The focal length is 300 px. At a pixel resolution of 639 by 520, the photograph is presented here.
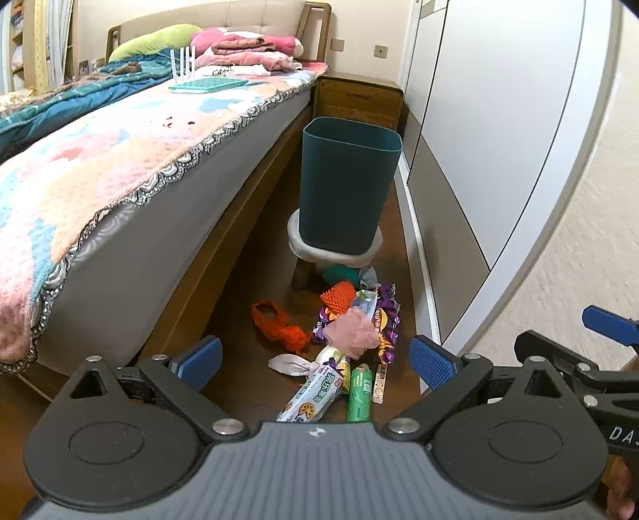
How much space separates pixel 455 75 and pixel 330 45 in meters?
1.22

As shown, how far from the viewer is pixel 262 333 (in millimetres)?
745

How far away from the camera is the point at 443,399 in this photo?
2.61 inches

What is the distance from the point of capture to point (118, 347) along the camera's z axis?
32.9 cm

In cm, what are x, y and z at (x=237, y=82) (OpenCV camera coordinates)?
(-26.3, -62.0, 87.4)

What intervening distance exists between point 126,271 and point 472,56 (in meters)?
0.91

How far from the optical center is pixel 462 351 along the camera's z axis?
50.8cm

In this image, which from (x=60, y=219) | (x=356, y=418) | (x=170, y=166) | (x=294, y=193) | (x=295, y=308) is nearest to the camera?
(x=60, y=219)

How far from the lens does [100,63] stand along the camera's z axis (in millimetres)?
1588

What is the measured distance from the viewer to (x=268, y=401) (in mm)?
612

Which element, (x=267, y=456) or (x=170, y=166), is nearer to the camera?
(x=267, y=456)

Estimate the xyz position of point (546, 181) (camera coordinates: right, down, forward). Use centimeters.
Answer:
(31.9, -11.1, 30.6)

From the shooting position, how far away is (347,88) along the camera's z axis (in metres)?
1.45

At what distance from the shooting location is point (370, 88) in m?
1.42

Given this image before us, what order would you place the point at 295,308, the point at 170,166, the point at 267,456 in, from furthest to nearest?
the point at 295,308
the point at 170,166
the point at 267,456

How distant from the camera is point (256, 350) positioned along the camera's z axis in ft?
2.31

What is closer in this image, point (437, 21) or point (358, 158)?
point (358, 158)

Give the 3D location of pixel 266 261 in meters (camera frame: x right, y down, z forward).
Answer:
(-0.148, -0.002, 0.942)

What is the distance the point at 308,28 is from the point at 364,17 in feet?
1.22

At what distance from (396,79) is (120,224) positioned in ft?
6.39

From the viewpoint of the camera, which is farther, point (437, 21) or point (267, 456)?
point (437, 21)

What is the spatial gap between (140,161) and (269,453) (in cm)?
46.8

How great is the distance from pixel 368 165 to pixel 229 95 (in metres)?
0.49
